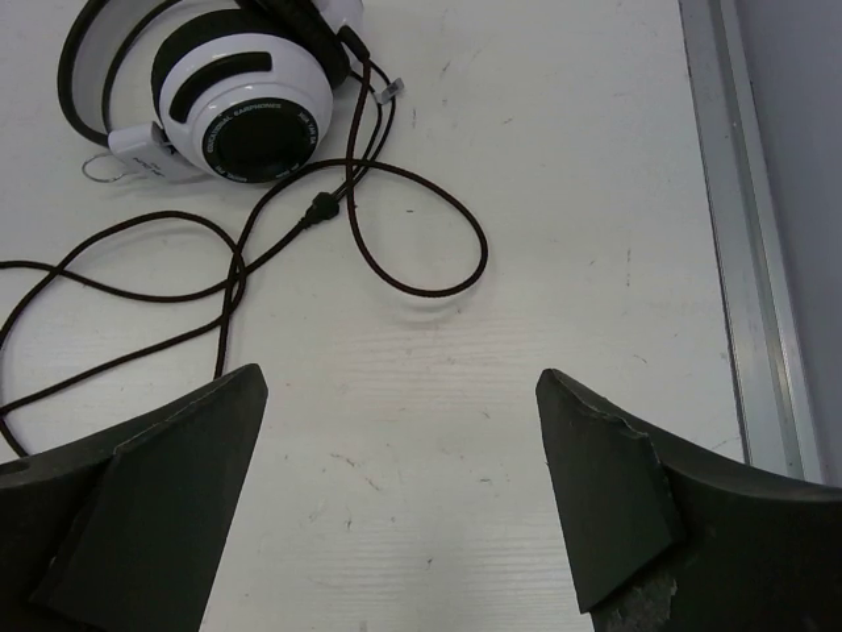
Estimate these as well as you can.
Q1. left/right distance from the fingertips to the headphones at (250, 105)
Answer in inches. Return JSON. Count right as positive.
A1. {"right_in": -3.4}

